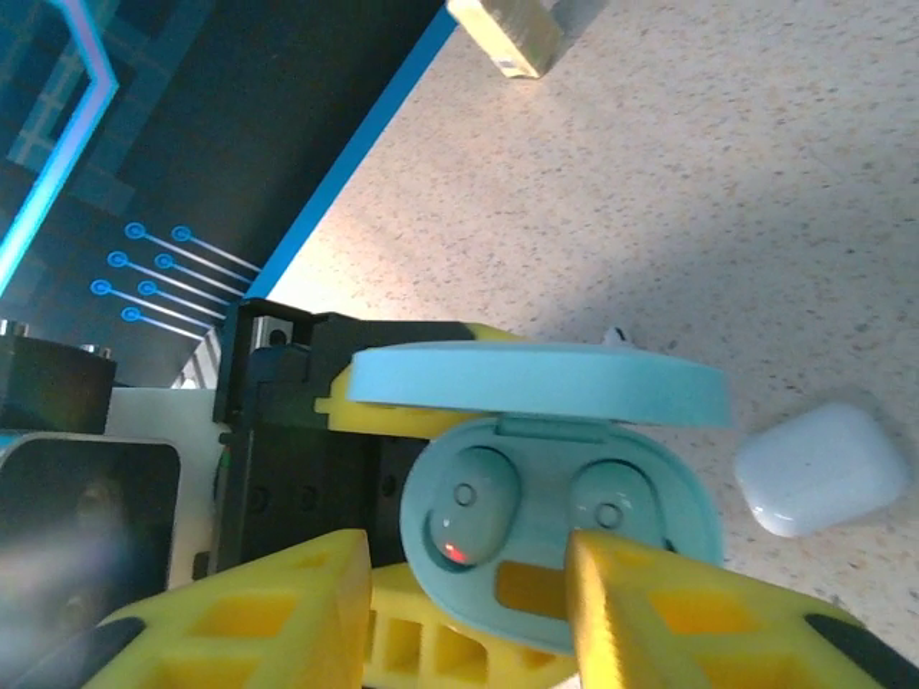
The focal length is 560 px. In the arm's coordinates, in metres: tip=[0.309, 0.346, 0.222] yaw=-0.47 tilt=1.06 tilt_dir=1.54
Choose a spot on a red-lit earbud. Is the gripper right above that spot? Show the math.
Red-lit earbud: at (463, 520)
Spot straight below the gripper: (504, 563)
Gap right in the picture ≈ -0.004 m
Gap up in the picture ≈ 0.008 m
Picture right, in the arm's axes = (cos(yaw), sin(yaw)) = (cos(-0.47), sin(-0.47)) = (0.892, -0.453)
Picture up, in the arm's axes = (-sin(yaw), cos(yaw)) = (0.453, 0.892)
Move = gap right · picture right + gap up · picture up = -0.004 · (0.892, -0.453) + 0.008 · (0.453, 0.892) = (0.000, 0.009) m
Goal = tip + move = (0.309, 0.346) + (0.000, 0.009) = (0.309, 0.355) m
Distance to move = √(0.000² + 0.009²) = 0.009 m
Lined up (within 0.02 m)? 0.009 < 0.02, so yes
